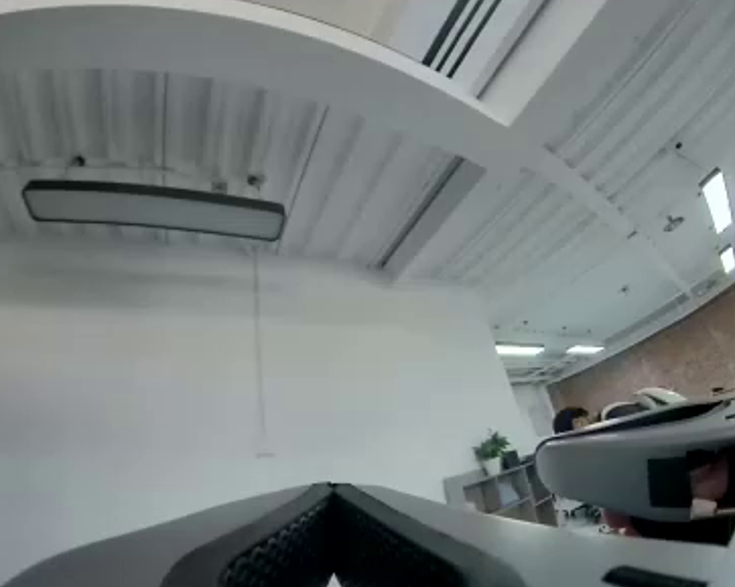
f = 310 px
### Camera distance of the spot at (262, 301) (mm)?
1804 mm

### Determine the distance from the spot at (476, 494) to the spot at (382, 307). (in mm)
1400 mm

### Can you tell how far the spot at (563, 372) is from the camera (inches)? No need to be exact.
258 in

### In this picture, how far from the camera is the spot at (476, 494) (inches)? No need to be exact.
62 in

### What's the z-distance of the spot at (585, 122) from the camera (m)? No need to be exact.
1.58 m

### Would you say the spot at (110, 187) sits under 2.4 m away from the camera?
yes

